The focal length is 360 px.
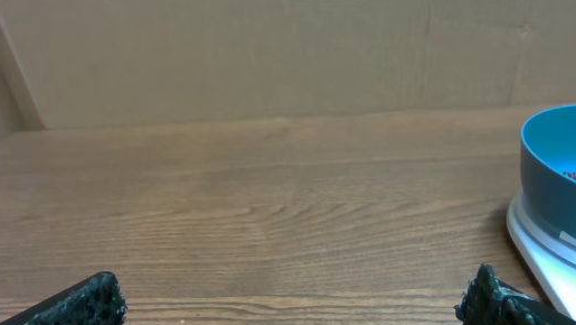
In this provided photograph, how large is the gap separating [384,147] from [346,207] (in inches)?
5.64

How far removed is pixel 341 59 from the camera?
57.6 cm

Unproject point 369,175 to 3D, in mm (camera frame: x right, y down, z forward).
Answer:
(98, 15, 432)

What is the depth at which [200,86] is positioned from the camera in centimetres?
61.1

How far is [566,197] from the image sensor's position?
0.768 feet

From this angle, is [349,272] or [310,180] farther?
[310,180]

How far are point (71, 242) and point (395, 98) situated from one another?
1.633ft

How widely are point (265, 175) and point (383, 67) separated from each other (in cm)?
27.6

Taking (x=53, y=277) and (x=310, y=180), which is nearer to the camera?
(x=53, y=277)

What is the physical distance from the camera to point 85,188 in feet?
1.542

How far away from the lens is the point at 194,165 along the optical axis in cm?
49.6

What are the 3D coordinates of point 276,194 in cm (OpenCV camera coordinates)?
(-1.2, 3.7, 41.8)

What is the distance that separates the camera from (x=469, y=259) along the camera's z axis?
0.999ft

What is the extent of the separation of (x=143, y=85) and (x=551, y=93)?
0.679 meters

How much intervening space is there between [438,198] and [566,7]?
0.391 meters

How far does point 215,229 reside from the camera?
37.4 centimetres

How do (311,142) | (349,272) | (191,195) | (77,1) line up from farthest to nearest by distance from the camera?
1. (77,1)
2. (311,142)
3. (191,195)
4. (349,272)

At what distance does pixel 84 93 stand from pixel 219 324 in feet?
1.703

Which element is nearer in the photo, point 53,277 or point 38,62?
point 53,277

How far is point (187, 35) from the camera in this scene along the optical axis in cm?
57.0

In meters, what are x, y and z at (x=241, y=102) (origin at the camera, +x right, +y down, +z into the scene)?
(-0.079, -0.101, 0.622)

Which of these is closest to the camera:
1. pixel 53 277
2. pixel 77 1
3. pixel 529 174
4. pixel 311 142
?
pixel 529 174

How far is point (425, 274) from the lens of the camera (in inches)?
11.67
